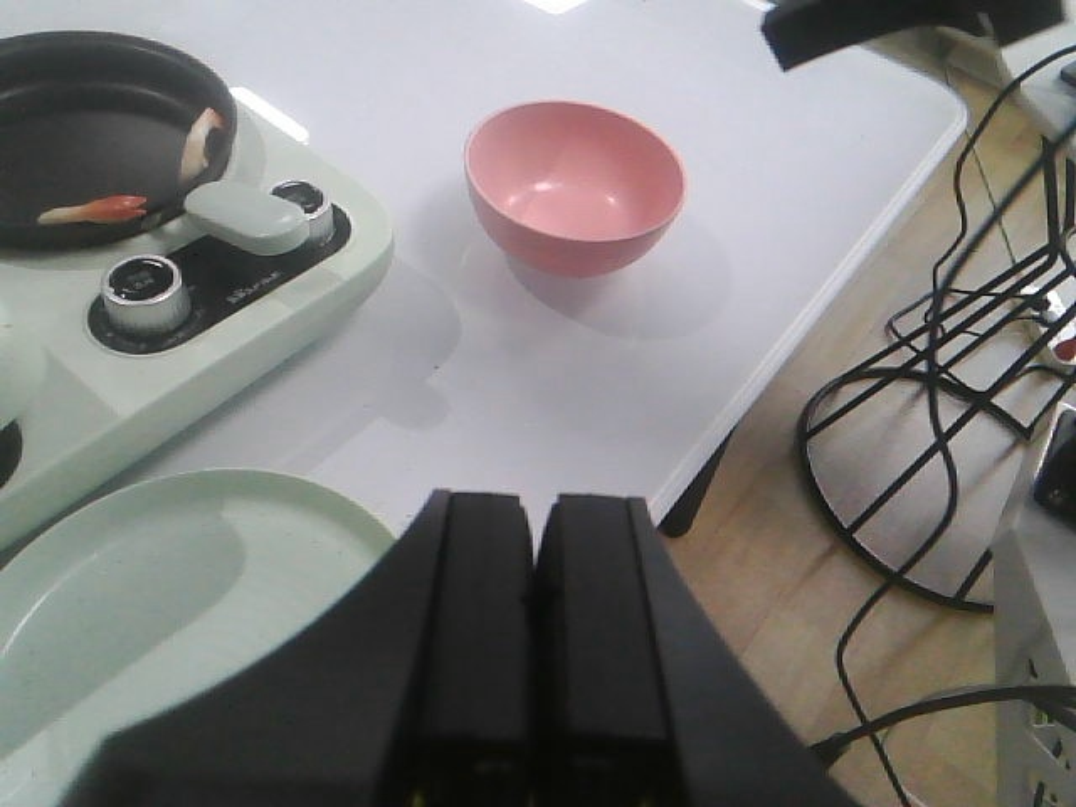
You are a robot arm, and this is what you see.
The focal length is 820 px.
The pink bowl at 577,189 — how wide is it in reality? That'd be about 5.1 inches.
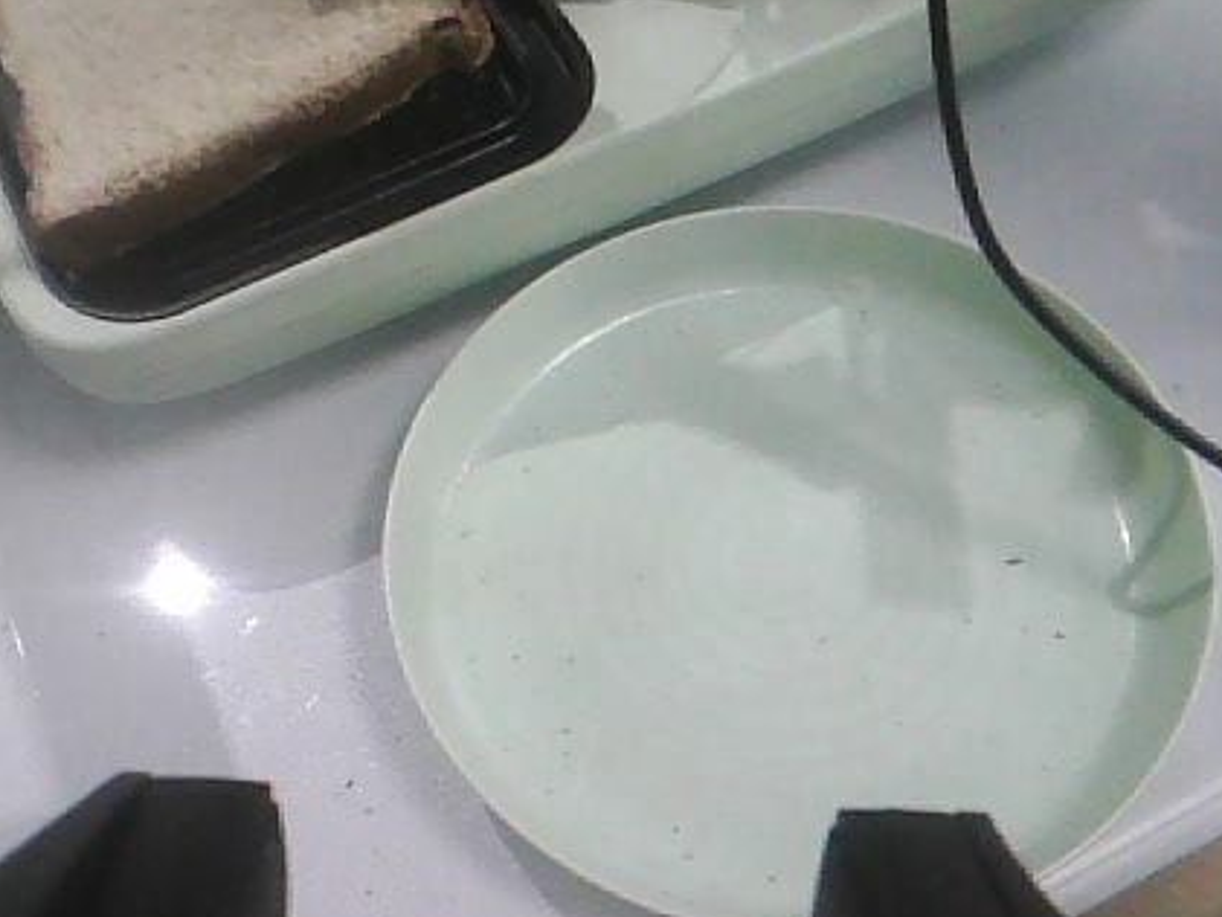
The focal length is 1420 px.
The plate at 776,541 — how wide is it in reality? That'd be about 7.1 inches.
